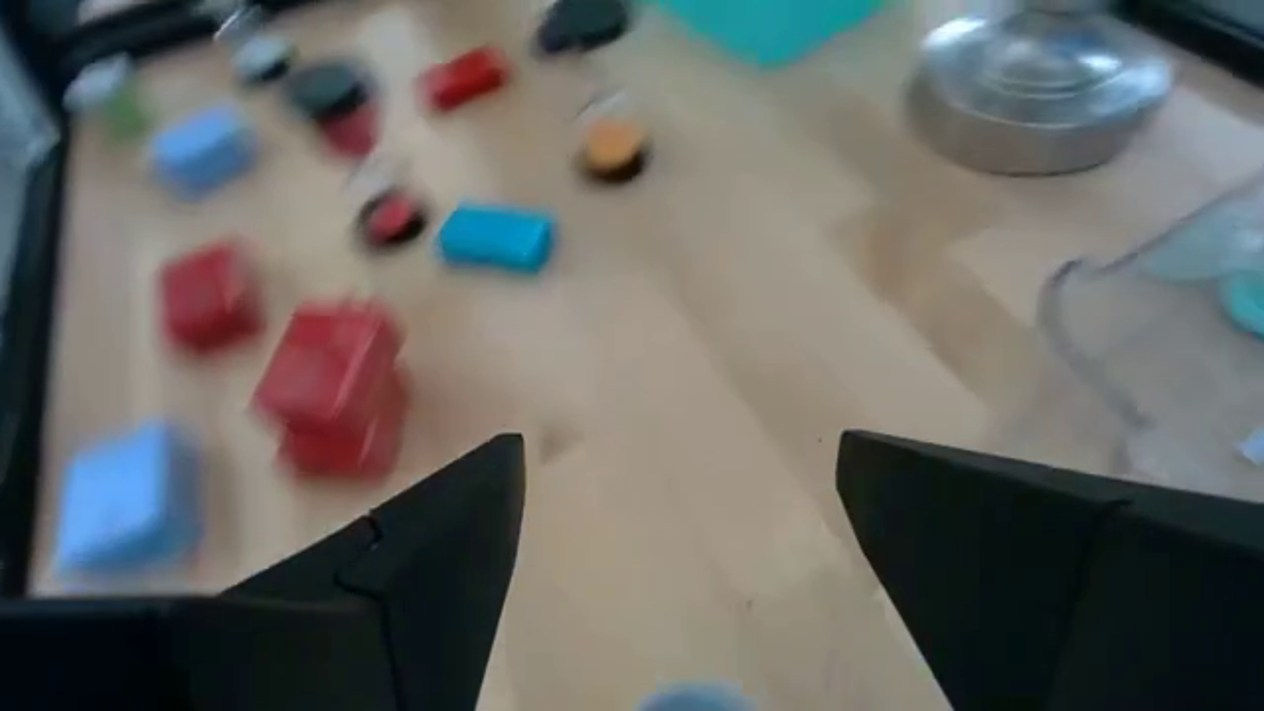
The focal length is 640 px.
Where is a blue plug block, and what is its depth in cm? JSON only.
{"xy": [204, 151], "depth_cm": 43.4}
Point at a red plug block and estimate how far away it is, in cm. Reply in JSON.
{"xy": [212, 313], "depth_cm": 34.3}
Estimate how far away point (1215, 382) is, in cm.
28.1
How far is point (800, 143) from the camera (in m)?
0.404
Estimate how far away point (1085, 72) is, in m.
0.346
